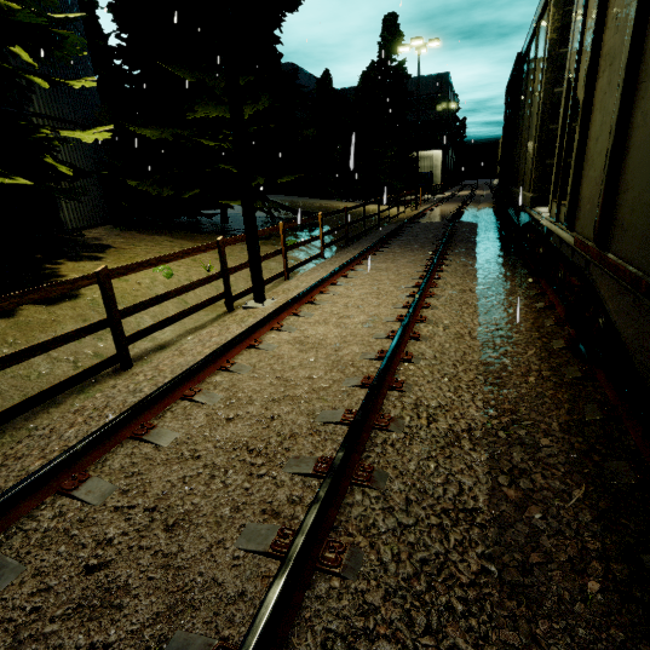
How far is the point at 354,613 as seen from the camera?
199 centimetres

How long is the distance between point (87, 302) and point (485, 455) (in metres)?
6.53

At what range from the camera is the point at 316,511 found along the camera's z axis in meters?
2.35

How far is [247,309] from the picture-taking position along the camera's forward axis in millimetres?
7443

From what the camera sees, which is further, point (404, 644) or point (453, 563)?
point (453, 563)

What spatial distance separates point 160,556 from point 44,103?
1301 centimetres

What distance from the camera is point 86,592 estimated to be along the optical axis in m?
2.20

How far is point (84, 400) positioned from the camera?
462cm

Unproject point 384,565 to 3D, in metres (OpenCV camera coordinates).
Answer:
(0.34, 1.38, 2.24)

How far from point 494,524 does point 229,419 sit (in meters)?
2.40

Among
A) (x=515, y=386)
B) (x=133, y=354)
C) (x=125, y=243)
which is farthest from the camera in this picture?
(x=125, y=243)

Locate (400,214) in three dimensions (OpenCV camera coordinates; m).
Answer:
(4.81, -7.07, 24.75)

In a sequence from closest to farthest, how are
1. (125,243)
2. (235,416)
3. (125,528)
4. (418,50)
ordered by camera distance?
1. (125,528)
2. (235,416)
3. (125,243)
4. (418,50)

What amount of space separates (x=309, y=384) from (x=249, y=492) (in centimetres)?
162

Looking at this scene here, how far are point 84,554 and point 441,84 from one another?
208ft

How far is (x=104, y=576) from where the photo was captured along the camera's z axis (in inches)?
89.9

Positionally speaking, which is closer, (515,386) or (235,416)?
(235,416)

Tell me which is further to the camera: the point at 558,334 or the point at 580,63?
the point at 558,334

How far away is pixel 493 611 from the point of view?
80.7 inches

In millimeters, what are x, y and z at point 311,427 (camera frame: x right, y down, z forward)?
(-120, 934, 3535)

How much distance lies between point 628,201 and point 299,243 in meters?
8.39

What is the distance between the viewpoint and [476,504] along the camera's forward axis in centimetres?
271

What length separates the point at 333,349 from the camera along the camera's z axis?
5185 mm
